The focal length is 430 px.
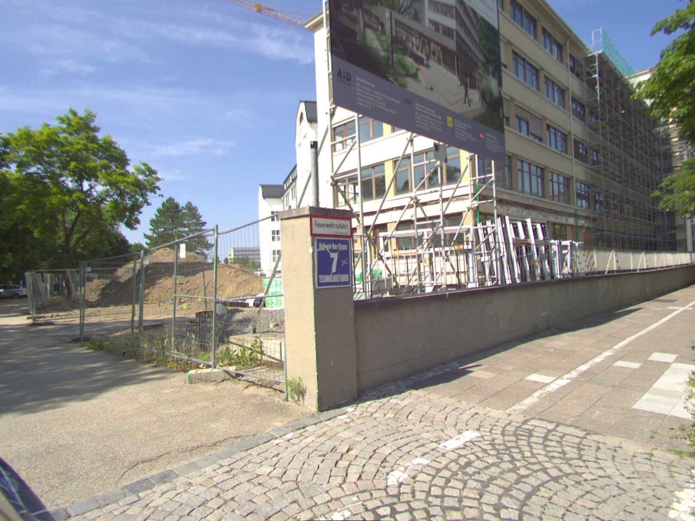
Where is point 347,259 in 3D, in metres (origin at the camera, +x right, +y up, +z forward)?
(0.00, 0.01, 4.47)

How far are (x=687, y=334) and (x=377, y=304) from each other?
645 centimetres

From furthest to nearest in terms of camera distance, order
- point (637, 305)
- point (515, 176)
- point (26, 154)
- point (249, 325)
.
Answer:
point (515, 176)
point (26, 154)
point (637, 305)
point (249, 325)

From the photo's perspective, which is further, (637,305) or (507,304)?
(637,305)

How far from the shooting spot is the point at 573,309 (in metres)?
9.69

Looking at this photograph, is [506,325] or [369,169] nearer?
[506,325]

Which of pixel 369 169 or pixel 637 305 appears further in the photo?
pixel 369 169

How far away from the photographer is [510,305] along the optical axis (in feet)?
24.3

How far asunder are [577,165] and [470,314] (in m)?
38.6

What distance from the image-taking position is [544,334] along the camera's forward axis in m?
8.07

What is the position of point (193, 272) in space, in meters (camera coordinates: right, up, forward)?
(-9.62, -0.73, 26.96)

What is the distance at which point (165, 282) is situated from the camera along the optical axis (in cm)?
2588

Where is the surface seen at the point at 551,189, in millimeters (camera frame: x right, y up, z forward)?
(16529, 5576, 35041)

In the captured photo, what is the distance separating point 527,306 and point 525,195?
2475cm

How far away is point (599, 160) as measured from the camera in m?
44.8

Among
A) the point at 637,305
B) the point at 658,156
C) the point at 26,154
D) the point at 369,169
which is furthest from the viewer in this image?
the point at 658,156

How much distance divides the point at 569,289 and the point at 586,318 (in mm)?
1093

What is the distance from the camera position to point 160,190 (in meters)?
28.5

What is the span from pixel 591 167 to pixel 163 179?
3677 centimetres

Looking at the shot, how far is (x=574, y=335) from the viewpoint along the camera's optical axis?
26.0 feet

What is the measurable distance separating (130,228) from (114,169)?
444cm

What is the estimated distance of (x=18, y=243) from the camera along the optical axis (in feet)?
115

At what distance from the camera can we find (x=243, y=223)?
17.6 feet
